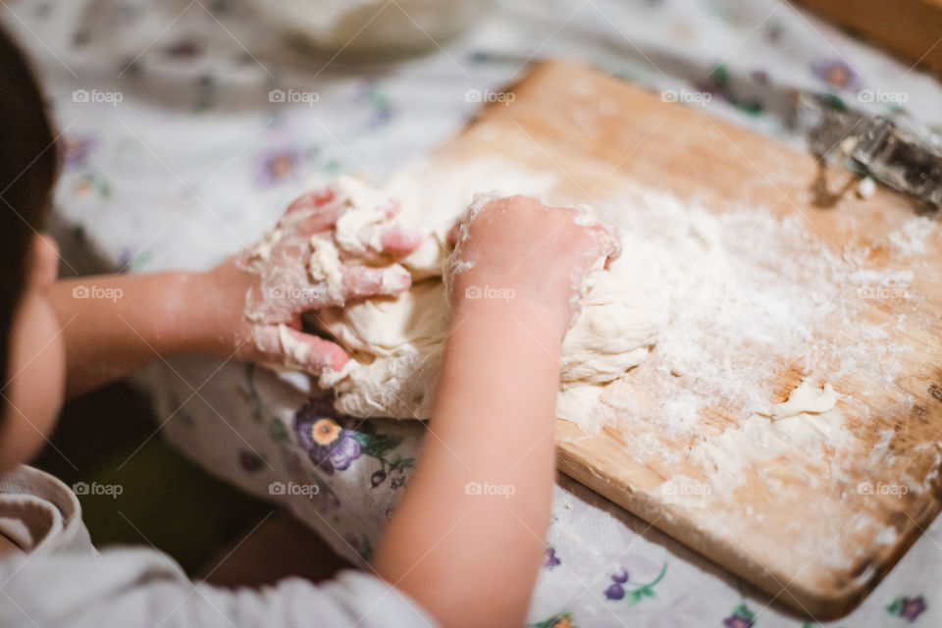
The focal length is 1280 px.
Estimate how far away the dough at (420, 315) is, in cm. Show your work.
Endpoints: (309, 319), (664, 317)
Real size: about 14.2 cm
Size in the image = sqrt((664 - 309)^2 + (319 - 317)^2) = 355 px
Depth = focal length * real size / size in the image = 1280 * 14.2 / 355 = 51.2 cm
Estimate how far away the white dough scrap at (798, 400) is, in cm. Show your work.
Endpoints: (769, 408), (838, 398)
Real size: about 2.7 cm
Size in the image = sqrt((838 - 769)^2 + (408 - 398)^2) = 70 px
Depth = focal length * real size / size in the image = 1280 * 2.7 / 70 = 49.4 cm
